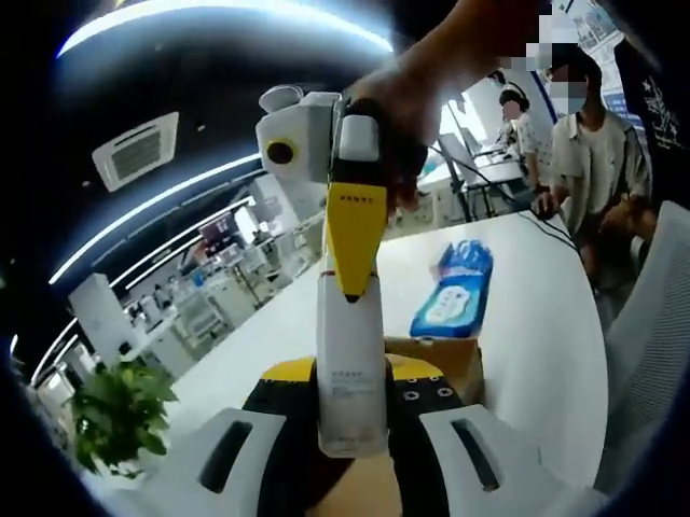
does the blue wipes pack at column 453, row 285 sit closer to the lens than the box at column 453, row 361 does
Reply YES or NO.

NO

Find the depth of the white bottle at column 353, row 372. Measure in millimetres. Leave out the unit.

82

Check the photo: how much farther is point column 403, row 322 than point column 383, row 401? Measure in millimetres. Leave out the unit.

404

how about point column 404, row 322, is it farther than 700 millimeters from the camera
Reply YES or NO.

NO

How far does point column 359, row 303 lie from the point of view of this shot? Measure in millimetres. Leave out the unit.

99

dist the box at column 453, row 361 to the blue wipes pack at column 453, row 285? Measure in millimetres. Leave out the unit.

223

